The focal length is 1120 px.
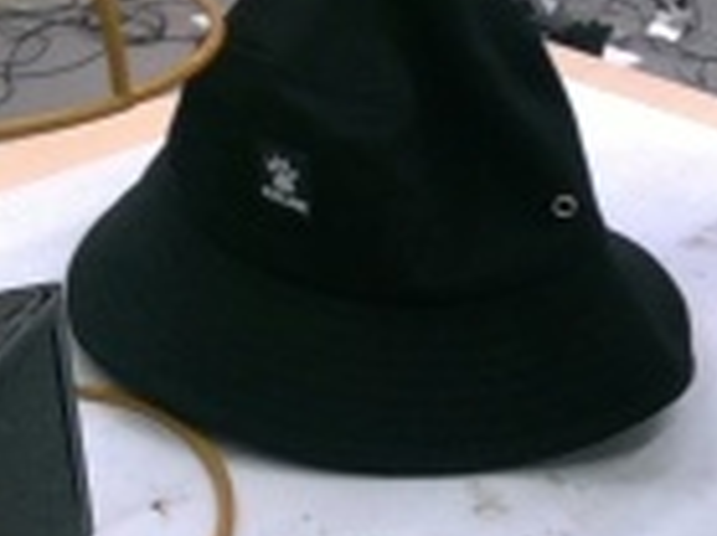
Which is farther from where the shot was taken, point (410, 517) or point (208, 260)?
point (208, 260)

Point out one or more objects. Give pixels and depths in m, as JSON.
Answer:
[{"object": "black bucket hat", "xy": [373, 208], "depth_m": 0.441}]

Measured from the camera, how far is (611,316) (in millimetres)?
450

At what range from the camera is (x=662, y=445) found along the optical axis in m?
0.449

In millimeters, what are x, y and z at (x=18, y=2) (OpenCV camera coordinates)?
(-829, -659, 2903)

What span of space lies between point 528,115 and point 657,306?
10.5 centimetres

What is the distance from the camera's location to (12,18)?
279.8 cm

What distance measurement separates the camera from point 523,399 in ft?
1.428

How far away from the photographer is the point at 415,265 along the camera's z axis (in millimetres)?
444

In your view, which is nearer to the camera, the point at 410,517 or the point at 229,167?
the point at 410,517

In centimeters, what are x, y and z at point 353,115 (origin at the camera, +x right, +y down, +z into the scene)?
(0.0, -5.9, 44.2)

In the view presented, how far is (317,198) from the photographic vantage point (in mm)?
446

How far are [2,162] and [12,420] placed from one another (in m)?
0.607

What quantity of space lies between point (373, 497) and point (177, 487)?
7.1 cm

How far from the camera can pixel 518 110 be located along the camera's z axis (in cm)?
44.0

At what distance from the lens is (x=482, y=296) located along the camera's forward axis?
0.449m

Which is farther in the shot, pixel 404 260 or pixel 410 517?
pixel 404 260

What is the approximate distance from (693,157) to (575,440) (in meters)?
0.352
